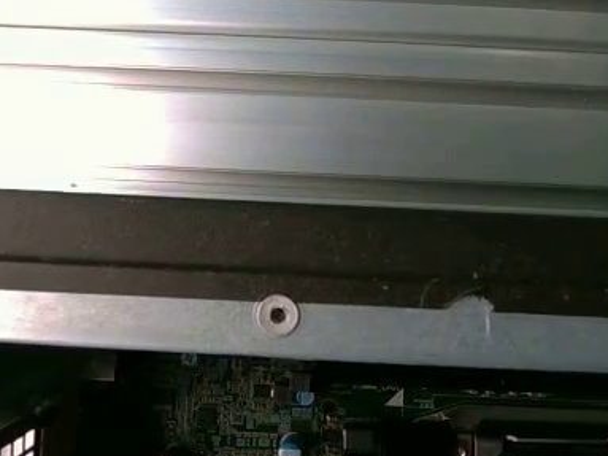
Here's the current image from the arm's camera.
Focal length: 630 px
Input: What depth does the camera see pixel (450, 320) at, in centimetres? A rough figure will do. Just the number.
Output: 7
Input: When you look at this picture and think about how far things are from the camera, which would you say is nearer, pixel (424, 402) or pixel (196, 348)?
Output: pixel (196, 348)
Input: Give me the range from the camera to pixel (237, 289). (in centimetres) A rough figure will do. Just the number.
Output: 8
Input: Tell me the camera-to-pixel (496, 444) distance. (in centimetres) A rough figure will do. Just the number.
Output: 21
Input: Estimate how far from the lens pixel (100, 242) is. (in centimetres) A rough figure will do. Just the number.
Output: 8
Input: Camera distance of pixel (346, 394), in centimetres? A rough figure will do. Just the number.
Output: 22
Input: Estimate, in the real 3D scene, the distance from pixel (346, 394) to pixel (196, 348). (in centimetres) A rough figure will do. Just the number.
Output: 16
